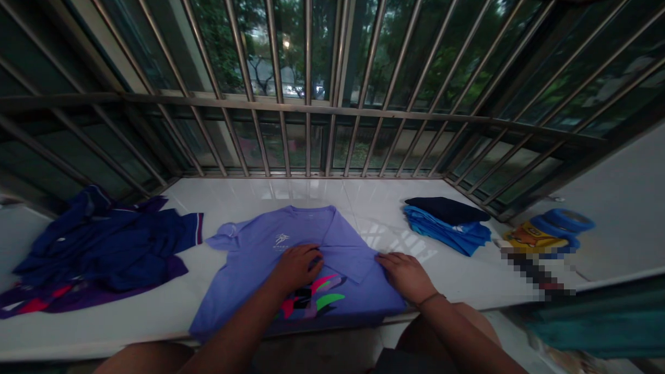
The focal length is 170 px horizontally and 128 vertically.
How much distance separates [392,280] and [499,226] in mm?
615

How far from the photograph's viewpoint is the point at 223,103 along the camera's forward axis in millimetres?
579

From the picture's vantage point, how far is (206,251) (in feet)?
1.664

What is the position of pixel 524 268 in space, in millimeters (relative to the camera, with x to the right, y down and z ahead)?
(686, 382, 600)

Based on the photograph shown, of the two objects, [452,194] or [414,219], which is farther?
[452,194]

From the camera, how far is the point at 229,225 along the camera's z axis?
1.900 feet

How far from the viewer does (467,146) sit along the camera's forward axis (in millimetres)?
894

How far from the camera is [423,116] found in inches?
26.89

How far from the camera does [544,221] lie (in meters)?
0.530

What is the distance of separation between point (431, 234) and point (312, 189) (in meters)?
0.657

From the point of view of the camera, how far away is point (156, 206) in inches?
25.77

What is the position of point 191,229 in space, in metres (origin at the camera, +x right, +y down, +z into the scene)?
(-0.463, 0.186, 0.568)

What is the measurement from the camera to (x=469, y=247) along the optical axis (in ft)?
1.791

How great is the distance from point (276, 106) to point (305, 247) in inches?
24.78

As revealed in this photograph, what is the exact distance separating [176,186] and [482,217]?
130.2 centimetres

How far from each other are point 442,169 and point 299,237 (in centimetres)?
98.0

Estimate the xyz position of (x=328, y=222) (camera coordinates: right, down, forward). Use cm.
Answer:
(-1.1, 17.4, 63.0)

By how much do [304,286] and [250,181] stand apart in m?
0.698

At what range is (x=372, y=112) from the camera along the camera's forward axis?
65.0 centimetres
